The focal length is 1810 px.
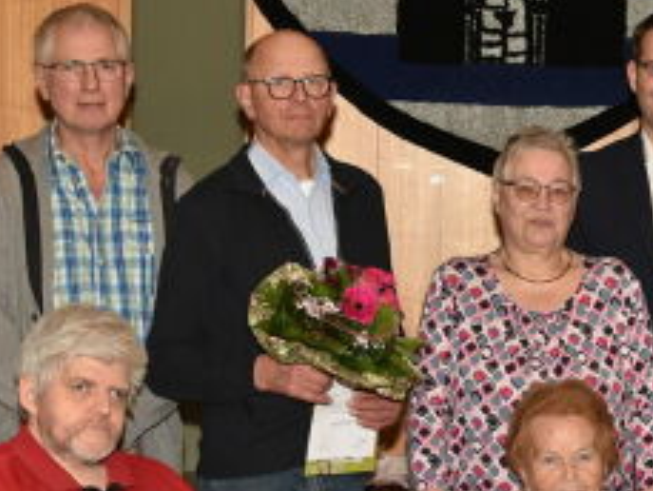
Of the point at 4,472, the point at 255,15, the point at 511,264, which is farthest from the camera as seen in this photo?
the point at 255,15

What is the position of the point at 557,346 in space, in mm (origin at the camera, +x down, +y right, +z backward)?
(224, 511, -3983)

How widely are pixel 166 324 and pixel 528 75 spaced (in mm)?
1740

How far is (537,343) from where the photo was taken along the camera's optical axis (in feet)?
13.1

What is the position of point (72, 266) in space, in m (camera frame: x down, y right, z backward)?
(0.05, -0.58, -4.29)

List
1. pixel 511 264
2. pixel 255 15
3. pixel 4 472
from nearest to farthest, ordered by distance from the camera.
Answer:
pixel 4 472, pixel 511 264, pixel 255 15

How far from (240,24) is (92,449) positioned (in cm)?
230

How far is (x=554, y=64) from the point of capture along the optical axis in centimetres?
545

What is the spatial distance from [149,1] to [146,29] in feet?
0.28

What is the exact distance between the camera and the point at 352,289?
3.93m

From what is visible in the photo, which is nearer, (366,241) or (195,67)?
(366,241)

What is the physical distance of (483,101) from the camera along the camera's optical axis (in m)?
5.48

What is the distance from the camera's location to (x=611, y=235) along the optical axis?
442cm

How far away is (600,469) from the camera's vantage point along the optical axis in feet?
12.0

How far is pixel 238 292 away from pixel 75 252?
41 cm

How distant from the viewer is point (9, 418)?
4380 millimetres

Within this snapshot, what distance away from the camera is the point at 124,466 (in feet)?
12.1

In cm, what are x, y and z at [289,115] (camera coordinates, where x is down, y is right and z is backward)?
(-30, -8, -422)

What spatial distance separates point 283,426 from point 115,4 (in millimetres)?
1865

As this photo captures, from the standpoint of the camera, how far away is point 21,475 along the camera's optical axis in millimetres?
3498

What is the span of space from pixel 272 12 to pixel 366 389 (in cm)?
180

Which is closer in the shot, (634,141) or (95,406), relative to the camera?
(95,406)
